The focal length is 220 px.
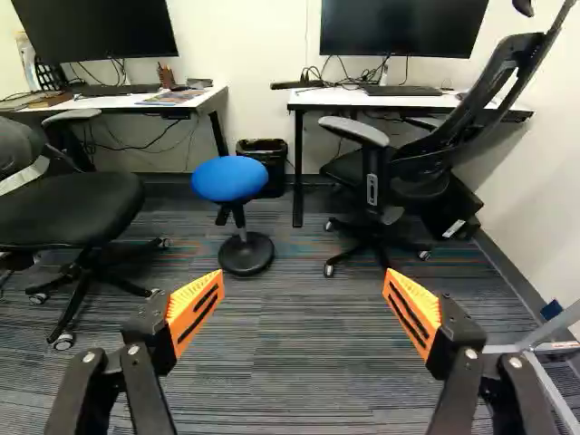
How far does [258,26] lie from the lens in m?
1.243

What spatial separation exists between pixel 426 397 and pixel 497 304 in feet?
2.139

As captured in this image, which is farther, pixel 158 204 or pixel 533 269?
pixel 158 204

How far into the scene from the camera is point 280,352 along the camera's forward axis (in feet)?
2.924

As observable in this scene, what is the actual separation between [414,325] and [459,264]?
1.440 metres

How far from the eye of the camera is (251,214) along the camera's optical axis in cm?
160.0

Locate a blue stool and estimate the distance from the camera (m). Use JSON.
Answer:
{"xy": [230, 179], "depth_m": 0.827}

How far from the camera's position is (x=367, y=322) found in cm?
99.2

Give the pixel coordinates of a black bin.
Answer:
(265, 159)

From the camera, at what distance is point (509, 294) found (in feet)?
3.589

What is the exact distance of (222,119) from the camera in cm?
158.7

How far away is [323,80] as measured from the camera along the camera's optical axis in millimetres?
1405

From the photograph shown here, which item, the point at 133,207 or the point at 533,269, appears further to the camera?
the point at 533,269

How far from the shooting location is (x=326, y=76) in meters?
1.393

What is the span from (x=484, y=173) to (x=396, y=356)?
4.071 ft

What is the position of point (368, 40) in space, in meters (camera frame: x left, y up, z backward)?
(-0.376, 0.991, -1.133)

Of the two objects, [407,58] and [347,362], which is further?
[407,58]

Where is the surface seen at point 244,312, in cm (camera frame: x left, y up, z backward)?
(25.7, -41.0, -102.4)

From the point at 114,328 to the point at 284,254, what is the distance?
878 millimetres
